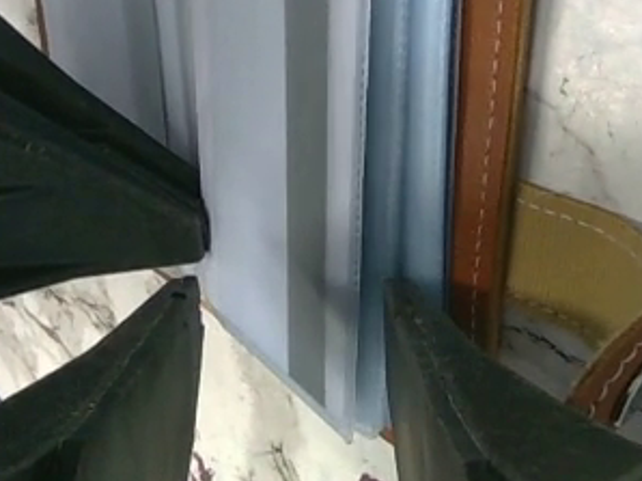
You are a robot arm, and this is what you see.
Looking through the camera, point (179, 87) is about 0.185 metres away.
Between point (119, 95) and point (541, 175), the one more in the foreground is point (541, 175).
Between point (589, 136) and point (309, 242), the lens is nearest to point (589, 136).
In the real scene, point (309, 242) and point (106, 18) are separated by 0.084 metres, point to point.
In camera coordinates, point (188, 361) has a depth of 0.138 metres.
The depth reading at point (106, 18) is 0.198 metres.
